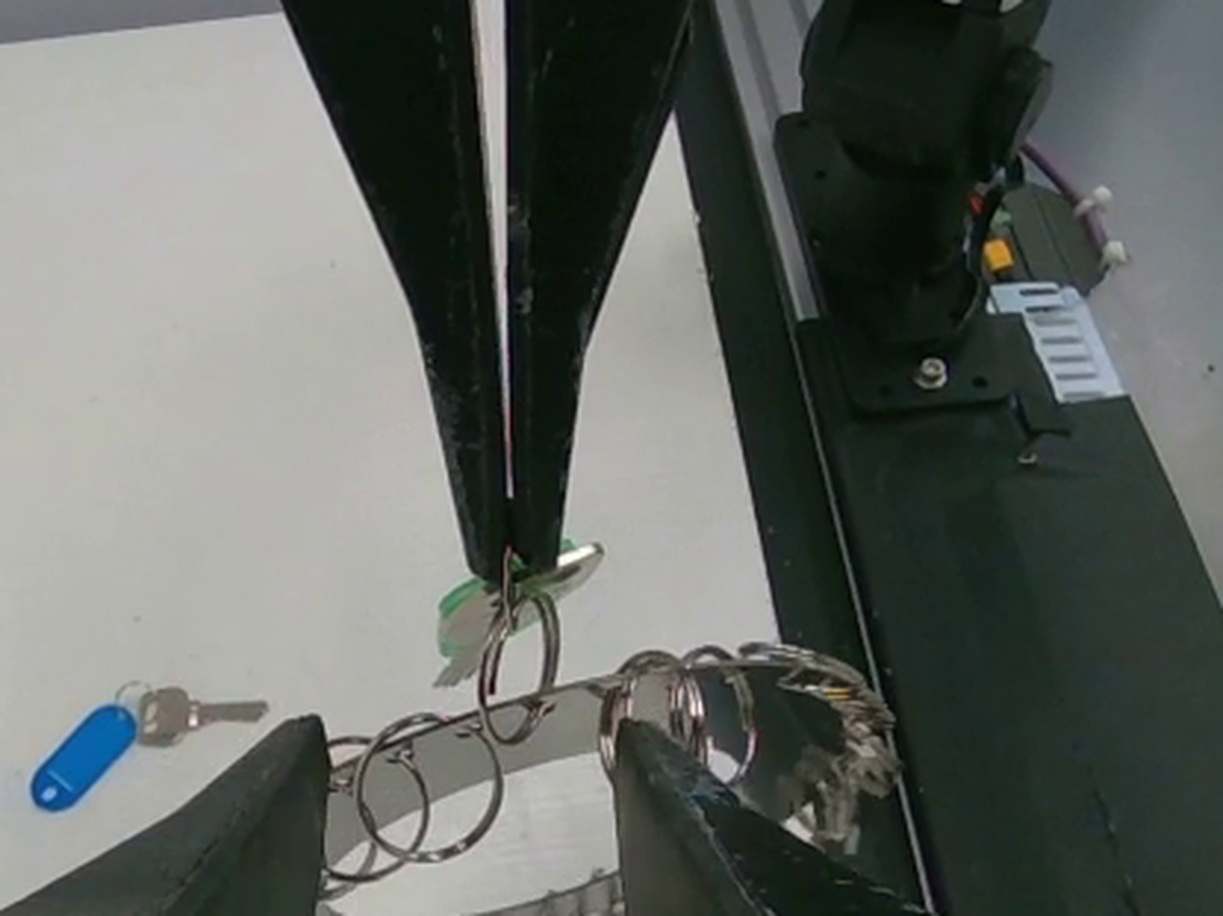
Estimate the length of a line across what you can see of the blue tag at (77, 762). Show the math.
True size: about 4.8 cm
Endpoints: (37, 803), (129, 711)
Size in the image = sqrt((129 - 37)^2 + (803 - 711)^2) = 130 px
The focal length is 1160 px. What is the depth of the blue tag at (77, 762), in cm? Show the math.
Depth = focal length * true size / size in the image = 1160 * 4.8 / 130 = 42.8 cm
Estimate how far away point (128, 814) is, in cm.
43.6
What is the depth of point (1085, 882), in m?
0.387
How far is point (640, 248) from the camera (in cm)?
56.6
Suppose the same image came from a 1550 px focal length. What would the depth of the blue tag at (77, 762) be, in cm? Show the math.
Depth = focal length * true size / size in the image = 1550 * 4.8 / 130 = 57.2 cm
